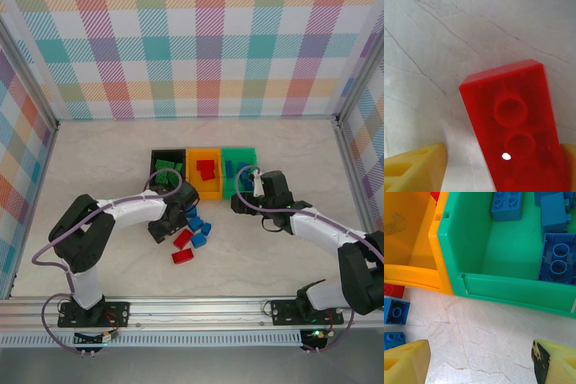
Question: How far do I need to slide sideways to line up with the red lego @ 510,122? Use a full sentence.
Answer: The sideways correction needed to align the end effector with the red lego @ 510,122 is 0.3 cm right.

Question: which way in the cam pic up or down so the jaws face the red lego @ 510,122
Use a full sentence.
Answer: To be aimed dead at the red lego @ 510,122, I should move in my camera view up.

